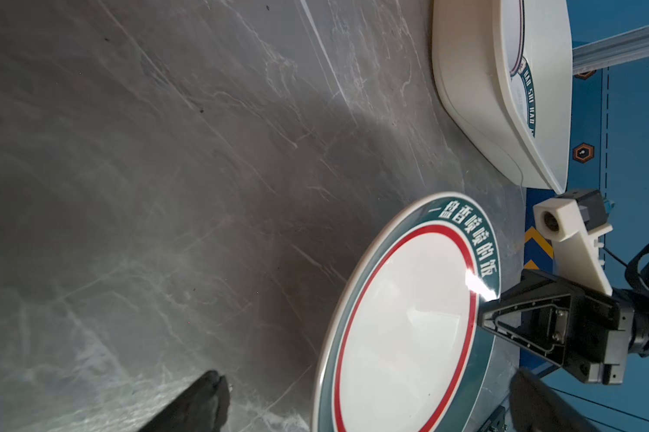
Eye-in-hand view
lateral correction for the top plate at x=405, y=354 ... Right
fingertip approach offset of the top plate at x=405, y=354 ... 0.093 m
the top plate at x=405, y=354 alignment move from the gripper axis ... 0.031 m to the right; 0.096 m down
